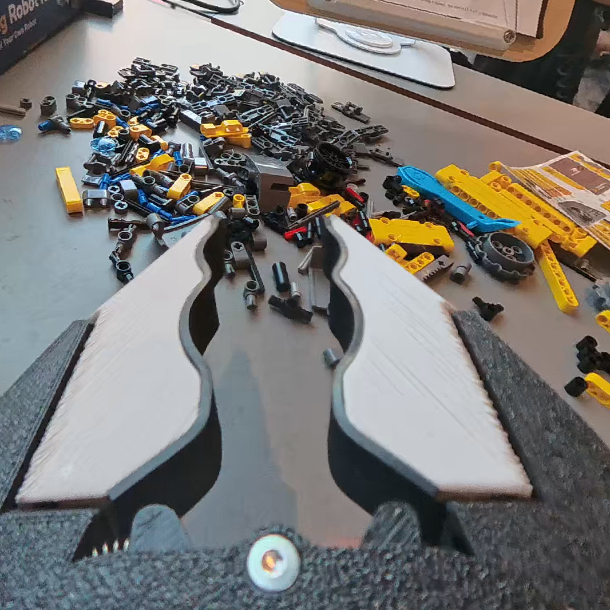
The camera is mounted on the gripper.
Q: Need the closer of the spot at (261, 338) and the spot at (186, 330) to the camera. Use a full sentence.
A: In this photo, of the spot at (261, 338) and the spot at (186, 330), the one closer to the camera is the spot at (186, 330).
Q: Let me check the distance from the spot at (136, 102) to the spot at (186, 330). In centimeters, please. Roughly is fine. Use a full sentence.
A: The spot at (136, 102) and the spot at (186, 330) are 31 cm apart.
Q: distance from camera to the spot at (136, 102) in centimeters? Roughly is fine. Use a full sentence.
A: The distance from the camera to the spot at (136, 102) is 33 cm.
